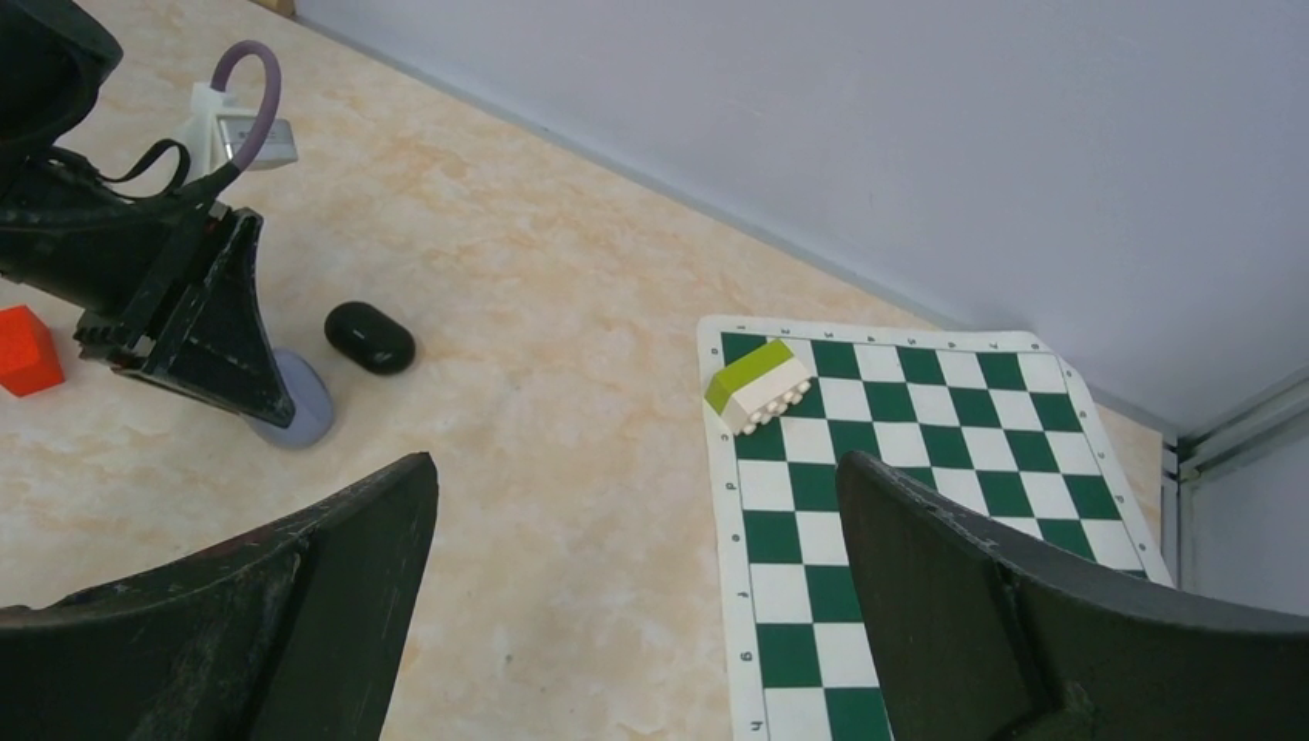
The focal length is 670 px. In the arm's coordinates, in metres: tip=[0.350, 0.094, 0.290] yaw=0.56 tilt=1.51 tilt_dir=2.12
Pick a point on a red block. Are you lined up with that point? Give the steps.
Red block: at (30, 358)
Spot straight below the gripper: (554, 705)
Offset right in the picture ≈ -0.332 m
Offset up in the picture ≈ 0.175 m
Picture right, in the arm's axes = (cos(yaw), sin(yaw)) = (cos(0.56), sin(0.56)) = (0.847, 0.531)
Picture up, in the arm's axes = (-sin(yaw), cos(yaw)) = (-0.531, 0.847)
Move = offset right × picture right + offset up × picture up = -0.332 × (0.847, 0.531) + 0.175 × (-0.531, 0.847) = (-0.374, -0.028) m
Goal = tip + move = (0.350, 0.094) + (-0.374, -0.028) = (-0.024, 0.066) m
Length of the move = √((-0.374)² + (-0.028)²) = 0.375 m
Lined up (within 0.02 m)? 0.375 ≥ 0.02, so no
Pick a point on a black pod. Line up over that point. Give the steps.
Black pod: at (366, 332)
Spot straight below the gripper: (554, 705)
Offset right in the picture ≈ -0.147 m
Offset up in the picture ≈ 0.221 m
Picture right, in the arm's axes = (cos(yaw), sin(yaw)) = (cos(0.56), sin(0.56)) = (0.847, 0.531)
Picture up, in the arm's axes = (-sin(yaw), cos(yaw)) = (-0.531, 0.847)
Move = offset right × picture right + offset up × picture up = -0.147 × (0.847, 0.531) + 0.221 × (-0.531, 0.847) = (-0.242, 0.109) m
Goal = tip + move = (0.350, 0.094) + (-0.242, 0.109) = (0.108, 0.203) m
Length of the move = √((-0.242)² + 0.109²) = 0.265 m
Lined up to begin with (within 0.02 m)? 0.265 ≥ 0.02, so no
